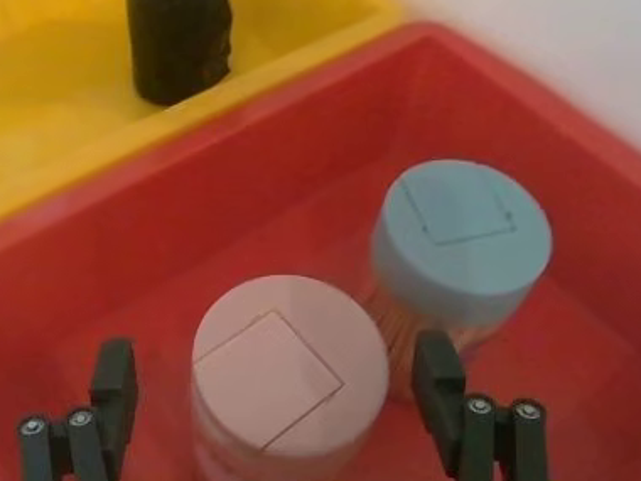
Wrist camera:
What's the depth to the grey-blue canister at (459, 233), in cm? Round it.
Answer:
20
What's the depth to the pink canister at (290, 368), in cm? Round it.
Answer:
17
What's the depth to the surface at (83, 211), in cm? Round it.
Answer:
20
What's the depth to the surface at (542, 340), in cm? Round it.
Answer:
28
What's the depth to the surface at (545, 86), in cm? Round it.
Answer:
27
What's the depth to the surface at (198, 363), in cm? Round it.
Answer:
16
